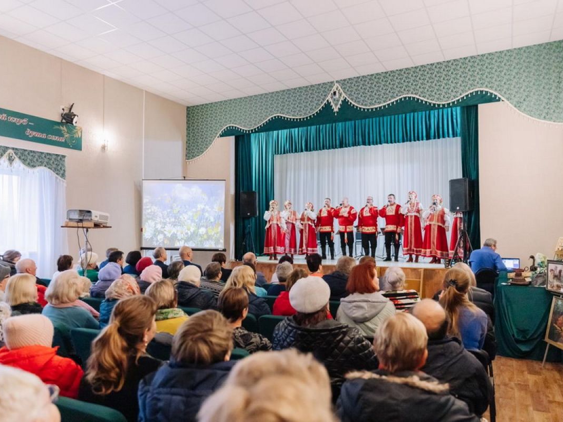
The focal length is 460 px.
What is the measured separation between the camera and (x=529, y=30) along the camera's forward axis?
20.9 feet

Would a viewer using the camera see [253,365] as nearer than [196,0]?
Yes

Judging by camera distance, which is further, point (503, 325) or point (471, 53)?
point (471, 53)

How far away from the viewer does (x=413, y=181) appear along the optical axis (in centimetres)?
940

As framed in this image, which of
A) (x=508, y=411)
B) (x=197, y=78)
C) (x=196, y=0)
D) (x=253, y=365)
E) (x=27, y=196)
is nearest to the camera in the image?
(x=253, y=365)

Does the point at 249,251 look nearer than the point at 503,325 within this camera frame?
No

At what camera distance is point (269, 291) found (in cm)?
414

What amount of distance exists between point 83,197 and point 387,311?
6.48 meters

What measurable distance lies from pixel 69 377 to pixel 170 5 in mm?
5120

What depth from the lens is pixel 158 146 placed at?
9239 millimetres

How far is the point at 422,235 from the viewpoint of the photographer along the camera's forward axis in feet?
26.5

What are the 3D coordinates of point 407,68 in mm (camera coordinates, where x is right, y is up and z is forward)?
(2137, 2428, 7774)

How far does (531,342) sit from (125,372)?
429cm

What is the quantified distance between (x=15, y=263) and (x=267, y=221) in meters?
4.95

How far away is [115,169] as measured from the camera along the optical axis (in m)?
8.35

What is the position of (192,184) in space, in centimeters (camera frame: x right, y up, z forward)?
(-174, 51, 900)

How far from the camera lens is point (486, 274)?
534cm

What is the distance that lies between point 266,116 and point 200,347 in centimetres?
804

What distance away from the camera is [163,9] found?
19.0 feet

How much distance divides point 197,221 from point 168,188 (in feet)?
2.76

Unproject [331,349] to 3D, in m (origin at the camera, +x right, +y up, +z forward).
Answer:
(0.22, -0.61, 2.01)

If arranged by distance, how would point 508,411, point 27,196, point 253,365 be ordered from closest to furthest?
point 253,365
point 508,411
point 27,196

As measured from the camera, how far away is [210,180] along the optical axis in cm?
901
